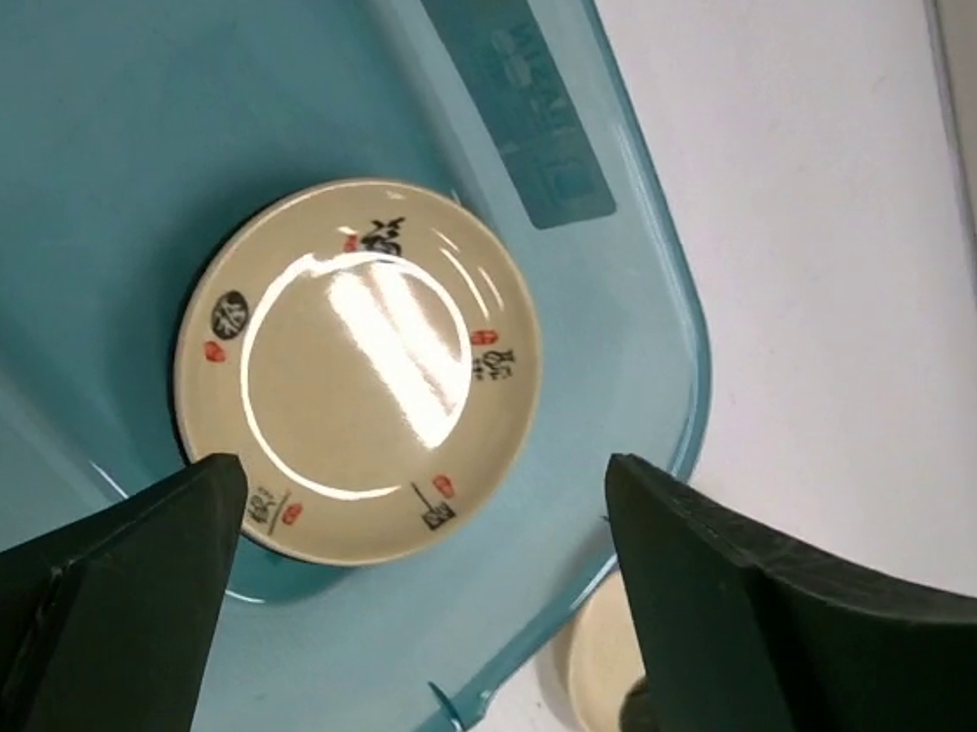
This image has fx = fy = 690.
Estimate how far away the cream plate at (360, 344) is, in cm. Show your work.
True size: about 14.9 cm
Opposite edges: (357, 180), (357, 563)
Size in pixels = 563 - 180 = 383 px
Depth = focal length * true size / size in pixels = 690 * 14.9 / 383 = 26.8 cm
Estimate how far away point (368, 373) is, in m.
0.28
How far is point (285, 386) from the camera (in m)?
0.26
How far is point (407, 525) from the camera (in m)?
0.29
